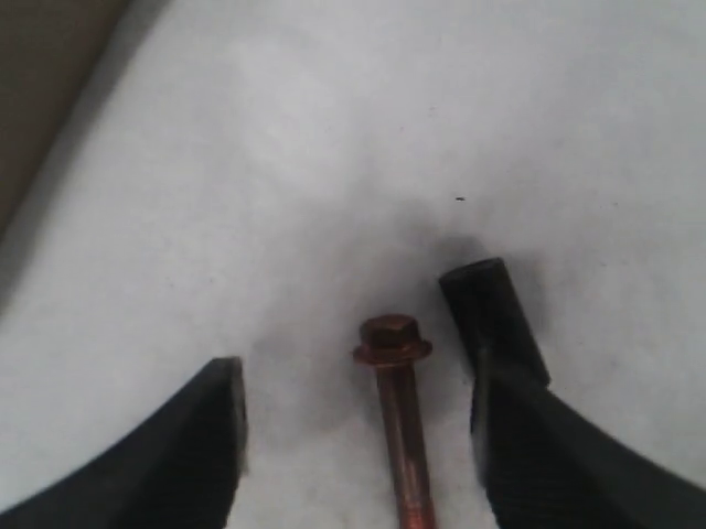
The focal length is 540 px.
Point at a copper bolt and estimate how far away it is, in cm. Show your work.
Pixel: (393, 344)
Edges: (391, 315), (397, 508)
Size in pixels = sqrt((397 - 391)^2 + (508 - 315)^2) = 193 px
Physical size: about 4.8 cm
Depth = focal length * physical size / size in pixels = 540 * 4.8 / 193 = 13.4 cm
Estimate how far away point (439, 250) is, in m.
0.140
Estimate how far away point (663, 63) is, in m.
0.145
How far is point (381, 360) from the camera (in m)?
0.127
